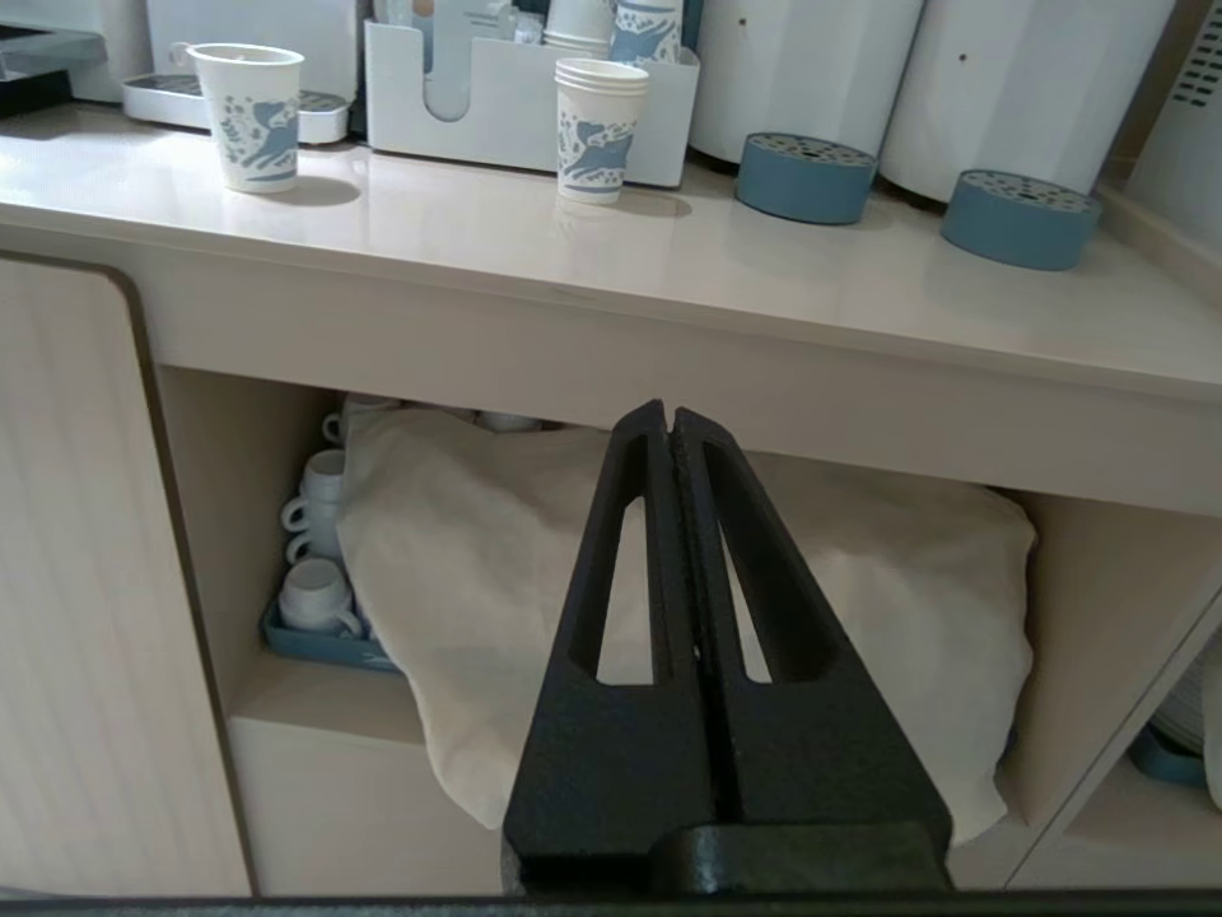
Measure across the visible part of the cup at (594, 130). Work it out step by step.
Actual size ≈ 6.0 cm
Edges: (558, 130), (634, 130)
Size in pixels = 634 - 558 = 76 px
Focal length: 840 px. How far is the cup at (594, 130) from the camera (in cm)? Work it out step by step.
Depth = focal length * actual size / size in pixels = 840 * 6.0 / 76 = 66.3 cm
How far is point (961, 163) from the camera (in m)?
0.766
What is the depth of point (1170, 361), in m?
0.553
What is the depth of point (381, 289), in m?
0.541
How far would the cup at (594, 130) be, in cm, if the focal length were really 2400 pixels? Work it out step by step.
Depth = focal length * actual size / size in pixels = 2400 * 6.0 / 76 = 189.5 cm
